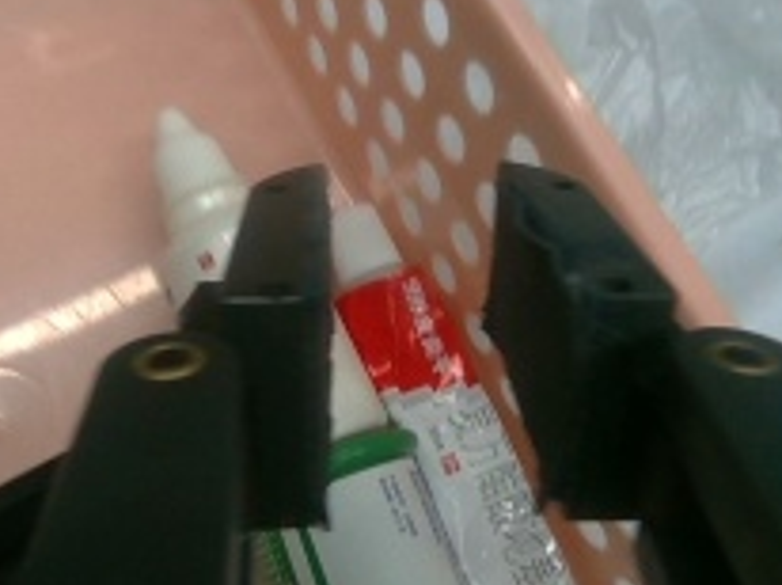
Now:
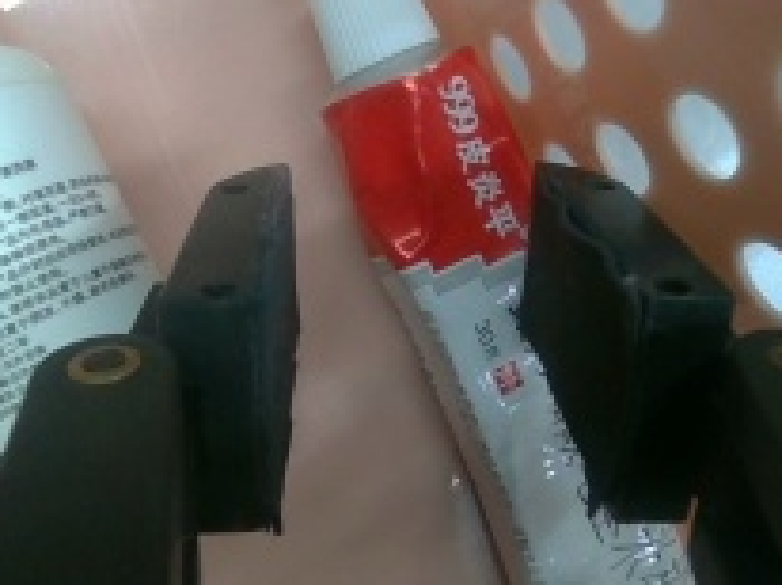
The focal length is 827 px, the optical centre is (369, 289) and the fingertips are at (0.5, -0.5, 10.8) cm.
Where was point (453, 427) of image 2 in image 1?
[416, 506]
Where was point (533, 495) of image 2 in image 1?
[471, 547]
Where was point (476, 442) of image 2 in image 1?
[432, 510]
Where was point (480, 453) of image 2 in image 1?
[434, 519]
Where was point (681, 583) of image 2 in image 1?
out of view
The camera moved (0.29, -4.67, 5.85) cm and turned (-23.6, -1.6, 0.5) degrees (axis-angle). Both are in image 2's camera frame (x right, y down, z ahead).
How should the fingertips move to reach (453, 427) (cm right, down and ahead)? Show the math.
In image 1: (416, 506)
Lens distortion: small
Without the rotation = (416, 506) rotated by (23.6, 1.6, -0.5) degrees = (439, 159)
Shift in y = 159 - 427 = -268 px
Pixels from centre = 159 - 289 = -130 px
Depth = (focal length * move down - pixels from centre * move ahead) / shift = (827 * (-4.67) - (-130) * 5.85) / (-268) = (-3862.09 - (-760.5)) / (-268) = -3101.59 / (-268) = 11.6 cm
Right of the camera = (x - centre x) * depth / focal length = (453 - 369) * 11.6 / 827 = 1.2 cm
Down from the camera = (y - centre y) * depth / focal length = (427 - 289) * 11.6 / 827 = 1.9 cm
From the fingertips = (right, down, depth) - fingertips = (1.2, 1.9, 11.6) - (0.5, -0.5, 10.8) = (0.7, 2.4, 0.8) cm
Between the fingers? no
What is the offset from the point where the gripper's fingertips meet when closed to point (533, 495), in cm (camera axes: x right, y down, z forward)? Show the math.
In image 1: (471, 547)
Lens distortion: small
Without the rotation = (471, 547) rotated by (23.6, 1.6, -0.5) degrees = (491, 197)
Shift in y = 197 - 495 = -298 px
Pixels from centre = 197 - 289 = -92 px
Depth = (focal length * move down - pixels from centre * move ahead) / shift = (827 * (-4.67) - (-92) * 5.85) / (-298) = (-3862.09 - (-538.2)) / (-298) = -3323.89 / (-298) = 11.2 cm
Right of the camera = (x - centre x) * depth / focal length = (533 - 369) * 11.2 / 827 = 2.2 cm
Down from the camera = (y - centre y) * depth / focal length = (495 - 289) * 11.2 / 827 = 2.8 cm
From the fingertips = (right, down, depth) - fingertips = (2.2, 2.8, 11.2) - (0.5, -0.5, 10.8) = (1.7, 3.3, 0.4) cm
Between the fingers? no
